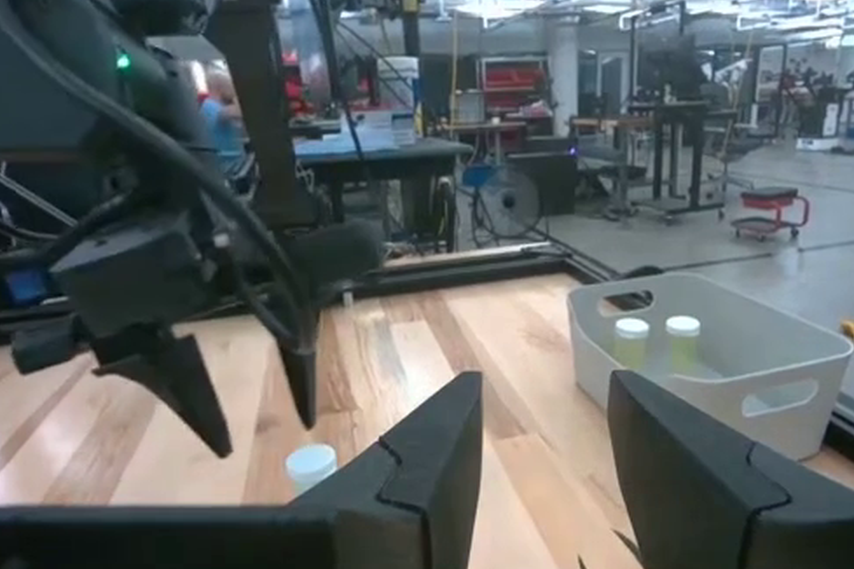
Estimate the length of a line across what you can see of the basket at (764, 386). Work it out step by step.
Actual span ≈ 21.7 cm
Opposite edges: (571, 320), (839, 392)
Apparent span = sqrt((839 - 571)^2 + (392 - 320)^2) = 278 px
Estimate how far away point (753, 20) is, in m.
4.377
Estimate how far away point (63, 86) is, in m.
0.195
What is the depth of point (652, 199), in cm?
429.8
